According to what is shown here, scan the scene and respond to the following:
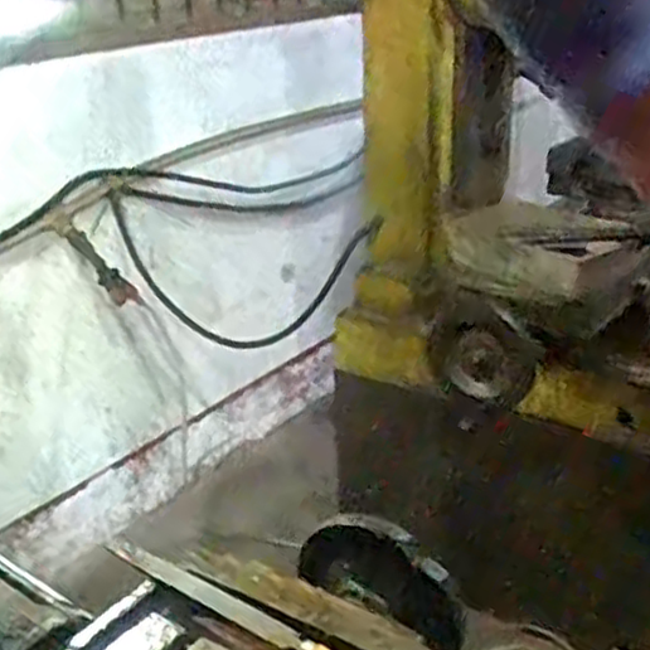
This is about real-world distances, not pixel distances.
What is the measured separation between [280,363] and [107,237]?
0.788 metres

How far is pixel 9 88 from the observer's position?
1.721 m

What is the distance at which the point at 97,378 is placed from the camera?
2.004m

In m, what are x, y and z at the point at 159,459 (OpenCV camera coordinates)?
(-0.421, 0.341, 2.202)

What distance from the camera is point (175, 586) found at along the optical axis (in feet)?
2.140

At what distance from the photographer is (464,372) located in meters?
1.324

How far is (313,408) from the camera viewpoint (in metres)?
2.776

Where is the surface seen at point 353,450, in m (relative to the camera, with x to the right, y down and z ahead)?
(0.065, 0.287, 1.999)

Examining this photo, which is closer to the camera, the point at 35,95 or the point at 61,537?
the point at 35,95

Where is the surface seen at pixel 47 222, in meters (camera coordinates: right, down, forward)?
(-0.567, -0.210, 1.776)

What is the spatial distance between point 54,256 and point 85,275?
0.297ft

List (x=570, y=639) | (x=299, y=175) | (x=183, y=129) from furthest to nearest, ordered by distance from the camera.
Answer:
(x=299, y=175) → (x=183, y=129) → (x=570, y=639)

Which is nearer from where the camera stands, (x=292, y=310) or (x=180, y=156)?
(x=180, y=156)

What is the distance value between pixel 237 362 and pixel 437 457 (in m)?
0.706

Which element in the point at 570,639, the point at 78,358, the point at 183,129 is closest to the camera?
the point at 570,639

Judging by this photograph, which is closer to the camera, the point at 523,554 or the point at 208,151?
the point at 523,554

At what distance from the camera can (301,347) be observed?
2563mm

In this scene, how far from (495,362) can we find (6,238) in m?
1.013

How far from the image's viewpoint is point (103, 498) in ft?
6.724

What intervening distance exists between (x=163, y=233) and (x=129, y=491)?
64.2cm

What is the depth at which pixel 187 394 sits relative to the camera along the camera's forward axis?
89.23 inches

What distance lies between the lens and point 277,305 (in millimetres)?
2503

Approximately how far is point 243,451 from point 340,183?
86.7cm
